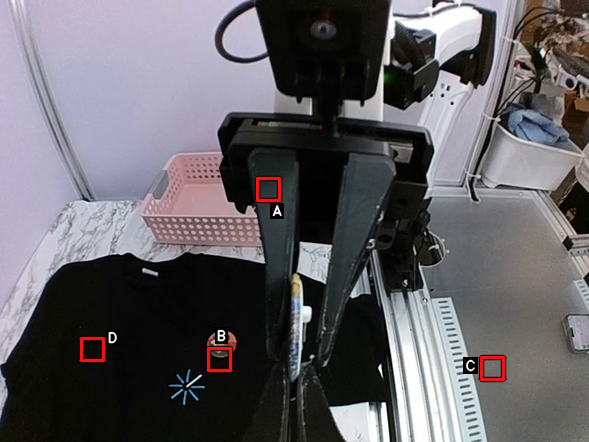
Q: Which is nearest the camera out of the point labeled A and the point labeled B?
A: The point labeled A
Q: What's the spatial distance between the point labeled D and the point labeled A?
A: About 47.0 centimeters
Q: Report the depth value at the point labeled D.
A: About 39.9 centimeters
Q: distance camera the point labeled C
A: About 38.2 centimeters
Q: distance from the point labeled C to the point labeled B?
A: About 41.8 centimeters
